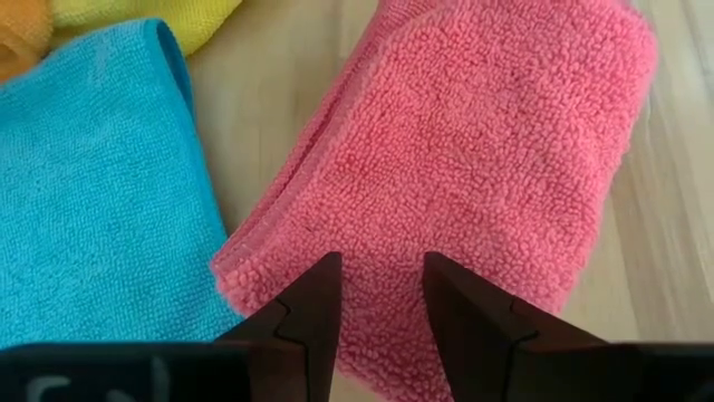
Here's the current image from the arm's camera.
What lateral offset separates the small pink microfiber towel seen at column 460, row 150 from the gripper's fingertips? right by 2.3 cm
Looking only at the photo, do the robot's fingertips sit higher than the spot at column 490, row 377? yep
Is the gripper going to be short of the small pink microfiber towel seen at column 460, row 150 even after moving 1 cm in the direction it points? yep
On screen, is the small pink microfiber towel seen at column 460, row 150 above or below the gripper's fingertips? above
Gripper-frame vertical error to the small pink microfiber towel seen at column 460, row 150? up by 3.0 cm
